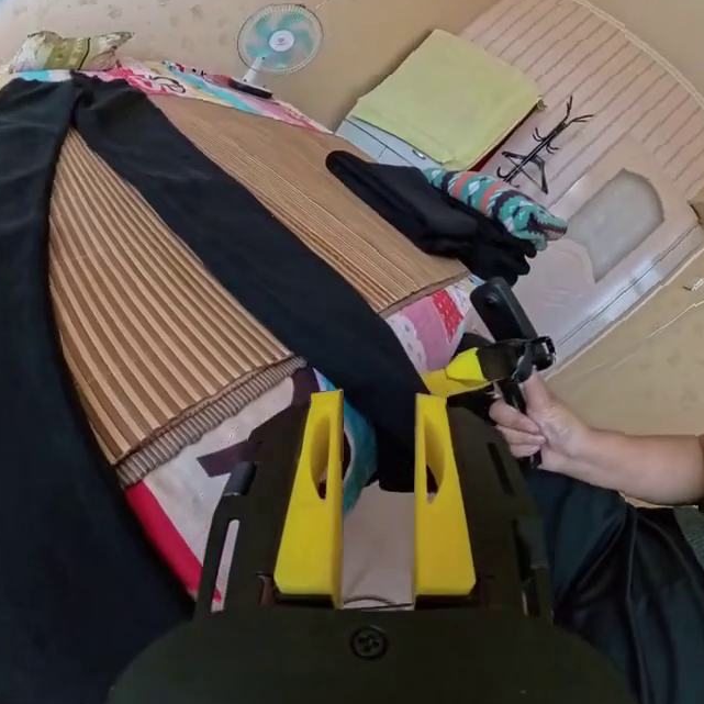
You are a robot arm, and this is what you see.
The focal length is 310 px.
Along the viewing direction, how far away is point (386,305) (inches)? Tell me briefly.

Depth: 16 inches.

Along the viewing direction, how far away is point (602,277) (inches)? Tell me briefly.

Depth: 86 inches.

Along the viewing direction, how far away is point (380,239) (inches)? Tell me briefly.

Depth: 24 inches.

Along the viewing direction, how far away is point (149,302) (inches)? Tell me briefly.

Depth: 8 inches.

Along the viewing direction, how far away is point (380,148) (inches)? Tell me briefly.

Depth: 92 inches.

